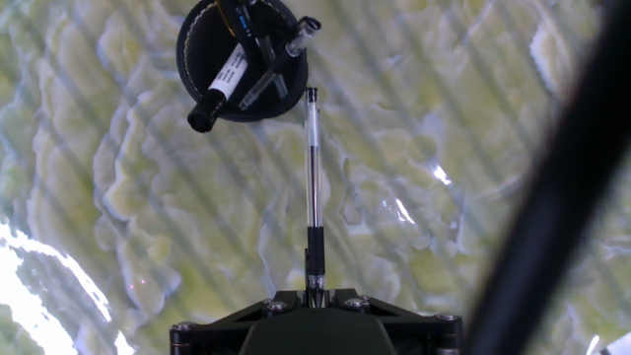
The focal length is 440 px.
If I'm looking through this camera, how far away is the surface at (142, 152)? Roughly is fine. 416 millimeters
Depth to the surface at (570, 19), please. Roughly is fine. 396 millimeters
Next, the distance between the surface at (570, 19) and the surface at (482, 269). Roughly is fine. 240 millimeters
